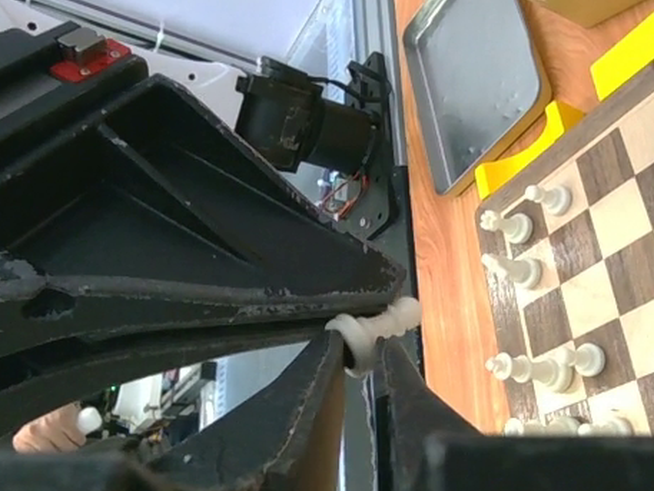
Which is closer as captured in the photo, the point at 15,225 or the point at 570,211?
the point at 15,225

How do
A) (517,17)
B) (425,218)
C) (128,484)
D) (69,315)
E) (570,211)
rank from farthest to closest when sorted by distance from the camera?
1. (425,218)
2. (517,17)
3. (570,211)
4. (69,315)
5. (128,484)

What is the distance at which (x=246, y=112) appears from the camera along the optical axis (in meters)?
0.510

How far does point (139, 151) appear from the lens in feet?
0.517

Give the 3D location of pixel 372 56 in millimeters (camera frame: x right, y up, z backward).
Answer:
(48, 192, -631)

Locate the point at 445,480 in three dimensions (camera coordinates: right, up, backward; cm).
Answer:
(0.6, -1.2, -3.2)

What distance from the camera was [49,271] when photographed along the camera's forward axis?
0.441ft

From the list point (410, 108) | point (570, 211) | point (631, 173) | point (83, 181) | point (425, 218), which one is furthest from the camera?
point (410, 108)

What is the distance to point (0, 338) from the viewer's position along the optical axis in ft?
0.397

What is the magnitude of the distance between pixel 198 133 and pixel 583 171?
9.02 inches

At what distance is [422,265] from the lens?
0.486 meters

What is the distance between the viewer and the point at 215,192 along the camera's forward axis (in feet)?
0.516

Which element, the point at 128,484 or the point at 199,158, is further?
the point at 199,158

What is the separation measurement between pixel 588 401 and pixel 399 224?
0.891 feet

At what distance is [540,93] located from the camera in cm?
38.1

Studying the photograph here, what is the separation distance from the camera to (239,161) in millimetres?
159

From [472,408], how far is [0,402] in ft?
1.044

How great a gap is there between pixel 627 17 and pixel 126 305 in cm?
33.3

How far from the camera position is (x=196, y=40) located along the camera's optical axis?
893mm

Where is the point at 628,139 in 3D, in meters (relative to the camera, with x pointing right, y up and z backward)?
(0.149, 0.052, -0.292)

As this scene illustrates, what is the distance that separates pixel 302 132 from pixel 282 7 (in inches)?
14.85

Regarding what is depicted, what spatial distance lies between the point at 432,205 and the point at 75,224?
37.4cm
